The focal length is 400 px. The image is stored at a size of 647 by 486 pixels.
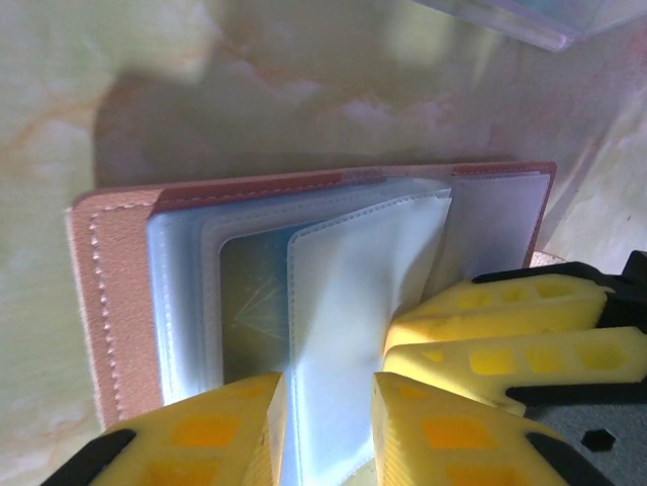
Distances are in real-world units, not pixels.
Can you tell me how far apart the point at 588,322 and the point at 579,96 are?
0.331ft

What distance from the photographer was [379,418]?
82mm

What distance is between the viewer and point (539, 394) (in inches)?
3.31

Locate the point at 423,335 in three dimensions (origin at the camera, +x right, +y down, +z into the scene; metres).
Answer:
(0.030, 0.028, 0.118)

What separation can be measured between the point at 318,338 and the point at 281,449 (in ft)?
0.087

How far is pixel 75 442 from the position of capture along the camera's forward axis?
0.087 m

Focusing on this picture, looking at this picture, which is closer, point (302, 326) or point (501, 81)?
point (302, 326)

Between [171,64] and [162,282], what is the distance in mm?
41

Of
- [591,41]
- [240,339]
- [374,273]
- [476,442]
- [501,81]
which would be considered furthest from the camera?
[591,41]

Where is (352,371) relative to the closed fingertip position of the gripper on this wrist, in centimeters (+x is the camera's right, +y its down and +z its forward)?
(0.7, 0.7, 2.0)

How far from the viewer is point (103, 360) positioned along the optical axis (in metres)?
0.083

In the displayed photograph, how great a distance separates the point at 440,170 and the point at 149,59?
0.276ft

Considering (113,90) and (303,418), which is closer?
(113,90)

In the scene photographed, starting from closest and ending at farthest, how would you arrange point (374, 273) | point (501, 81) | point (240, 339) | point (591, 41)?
point (240, 339) → point (374, 273) → point (501, 81) → point (591, 41)

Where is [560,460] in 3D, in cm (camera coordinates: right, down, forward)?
(3.4, 3.1, 5.7)

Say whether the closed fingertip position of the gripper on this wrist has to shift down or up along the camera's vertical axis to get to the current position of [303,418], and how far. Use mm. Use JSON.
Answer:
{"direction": "down", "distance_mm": 18}

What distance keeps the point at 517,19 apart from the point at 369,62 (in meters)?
0.058

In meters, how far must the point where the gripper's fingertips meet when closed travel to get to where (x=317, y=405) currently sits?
0.021

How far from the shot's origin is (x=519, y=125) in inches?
5.64

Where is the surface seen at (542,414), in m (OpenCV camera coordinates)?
(0.046, 0.036, 0.082)

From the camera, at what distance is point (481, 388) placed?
9.0 cm

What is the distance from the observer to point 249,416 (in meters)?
0.069

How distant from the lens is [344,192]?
0.095 metres

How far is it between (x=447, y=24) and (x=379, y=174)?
0.045 m

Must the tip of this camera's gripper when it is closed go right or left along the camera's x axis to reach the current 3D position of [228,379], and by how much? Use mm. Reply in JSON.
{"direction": "left", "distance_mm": 22}

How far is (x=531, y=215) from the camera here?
0.497 ft

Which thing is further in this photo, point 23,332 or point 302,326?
point 302,326
